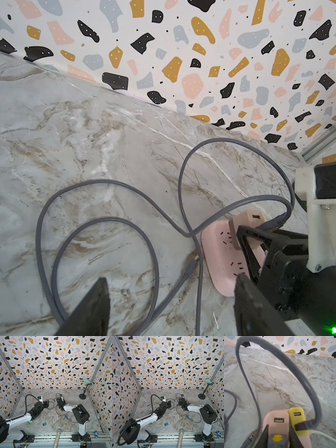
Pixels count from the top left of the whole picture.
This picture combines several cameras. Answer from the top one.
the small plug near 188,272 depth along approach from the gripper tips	14.2 cm.
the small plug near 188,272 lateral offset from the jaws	2.5 cm to the right.
